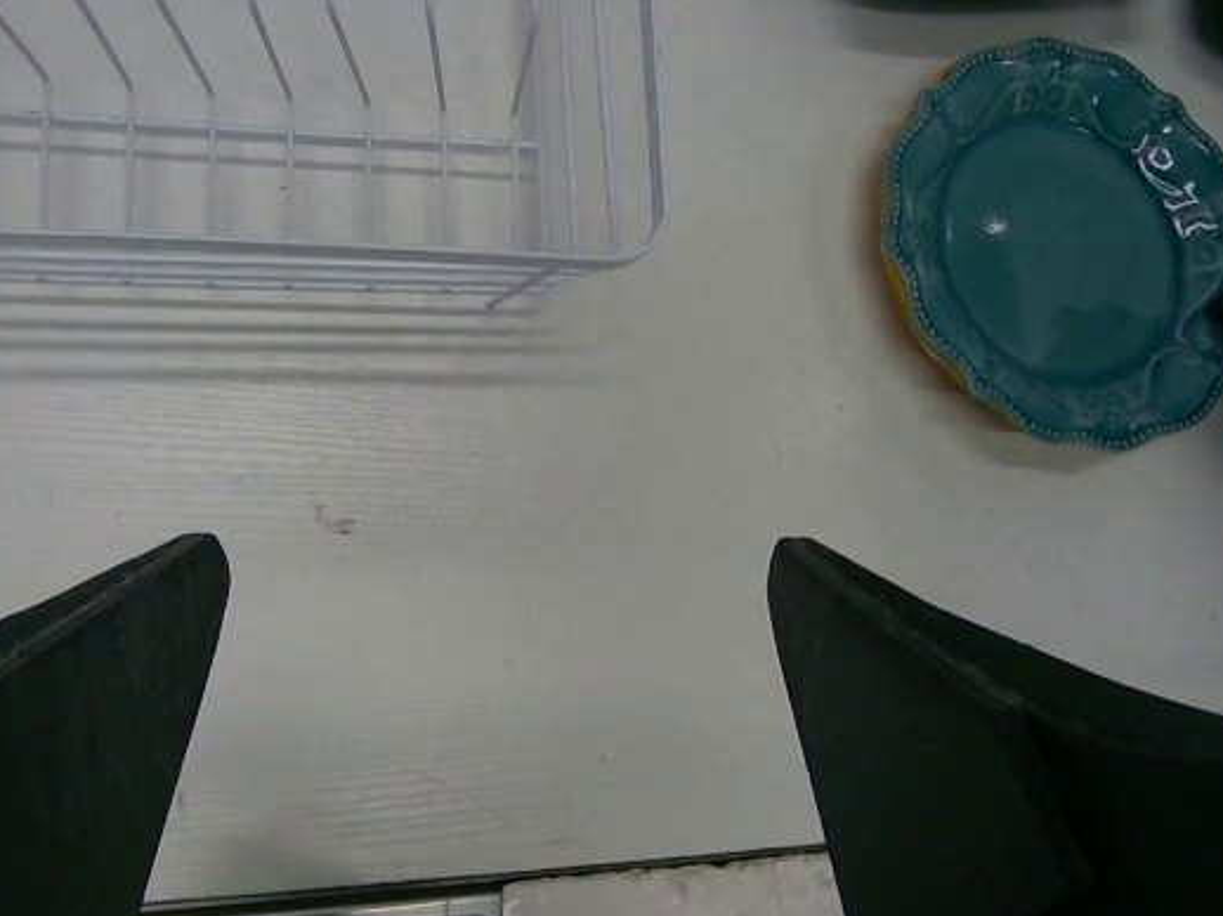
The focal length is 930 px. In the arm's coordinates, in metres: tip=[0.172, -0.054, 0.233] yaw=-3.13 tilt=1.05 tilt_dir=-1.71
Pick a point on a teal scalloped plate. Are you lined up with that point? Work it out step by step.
Teal scalloped plate: at (1068, 220)
Going straight down, the gripper lands at: (374, 567)
Offset right in the image ≈ 0.327 m
Offset up in the image ≈ 0.171 m
Image right, in the arm's axes = (cos(yaw), sin(yaw)) = (cos(-3.13), sin(-3.13)) = (-1.000, -0.012)
Image up, in the arm's axes = (-sin(yaw), cos(yaw)) = (0.012, -1.000)
Move = offset right · image right + offset up · image up = 0.327 · (-1.000, -0.012) + 0.171 · (0.012, -1.000) = (-0.325, -0.175) m
Goal = tip + move = (0.172, -0.054) + (-0.325, -0.175) = (-0.153, -0.229) m
Length of the move = √((-0.325)² + (-0.175)²) = 0.369 m
Lined up (within 0.02 m)? 0.369 ≥ 0.02, so no
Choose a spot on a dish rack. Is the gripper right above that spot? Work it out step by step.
Dish rack: at (291, 79)
Going straight down, the gripper lands at: (374, 567)
Offset right in the image ≈ -0.042 m
Offset up in the image ≈ 0.202 m
Image right, in the arm's axes = (cos(yaw), sin(yaw)) = (cos(-3.13), sin(-3.13)) = (-1.000, -0.012)
Image up, in the arm's axes = (-sin(yaw), cos(yaw)) = (0.012, -1.000)
Move = offset right · image right + offset up · image up = -0.042 · (-1.000, -0.012) + 0.202 · (0.012, -1.000) = (0.044, -0.201) m
Goal = tip + move = (0.172, -0.054) + (0.044, -0.201) = (0.216, -0.255) m
Length of the move = √(0.044² + (-0.201)²) = 0.206 m
Lined up (within 0.02 m)? 0.206 ≥ 0.02, so no
